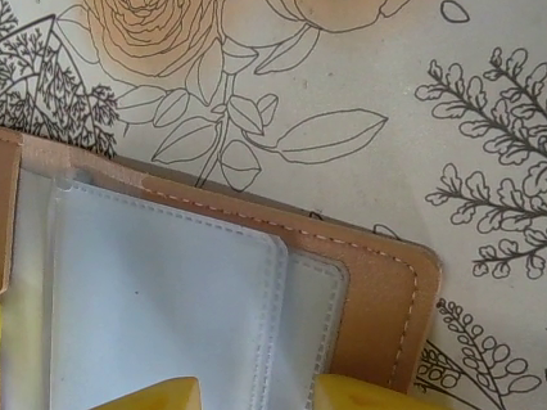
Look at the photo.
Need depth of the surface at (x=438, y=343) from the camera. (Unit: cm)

8.6 centimetres

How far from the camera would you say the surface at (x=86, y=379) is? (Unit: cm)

12.3 centimetres

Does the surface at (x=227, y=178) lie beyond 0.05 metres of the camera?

Yep

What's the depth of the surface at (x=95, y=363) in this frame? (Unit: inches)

4.7 inches

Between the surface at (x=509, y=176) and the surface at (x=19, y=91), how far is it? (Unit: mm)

112 millimetres

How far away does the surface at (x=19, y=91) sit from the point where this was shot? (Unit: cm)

12.3 centimetres

